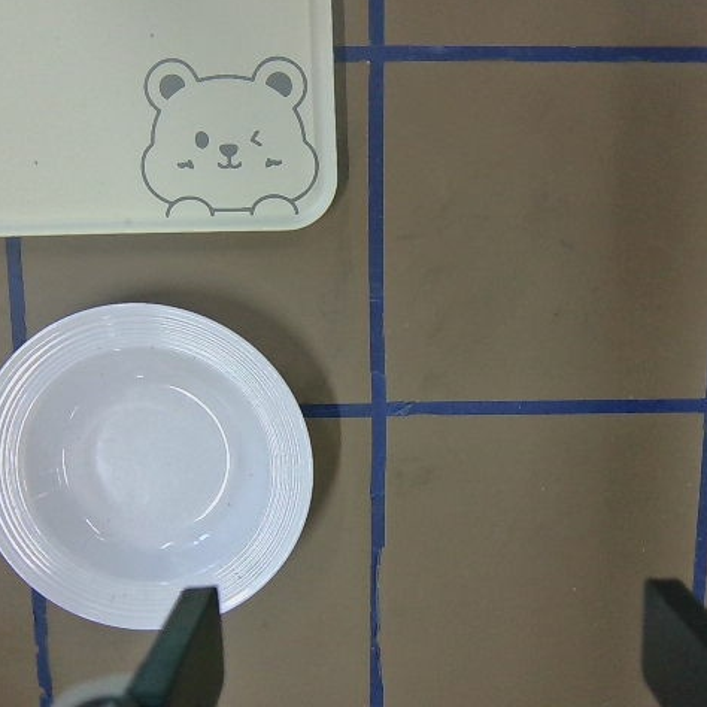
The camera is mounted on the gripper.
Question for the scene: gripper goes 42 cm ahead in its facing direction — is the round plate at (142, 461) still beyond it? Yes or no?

no

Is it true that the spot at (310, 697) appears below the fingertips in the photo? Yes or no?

Yes.

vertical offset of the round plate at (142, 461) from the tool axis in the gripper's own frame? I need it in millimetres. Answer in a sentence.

For the arm to point straight at the round plate at (142, 461), its up/down shift in the gripper's own frame is 56 mm down.

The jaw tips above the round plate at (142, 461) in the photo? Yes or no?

No.

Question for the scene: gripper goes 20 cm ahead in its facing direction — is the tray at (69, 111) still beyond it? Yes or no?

yes

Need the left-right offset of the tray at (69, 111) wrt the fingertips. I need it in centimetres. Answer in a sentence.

Taken left-right from the claw, the tray at (69, 111) is located 21.2 cm left.

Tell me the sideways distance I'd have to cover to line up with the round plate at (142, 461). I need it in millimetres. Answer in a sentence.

The arm's lateral step to align the jaws with the round plate at (142, 461) is 176 mm left.

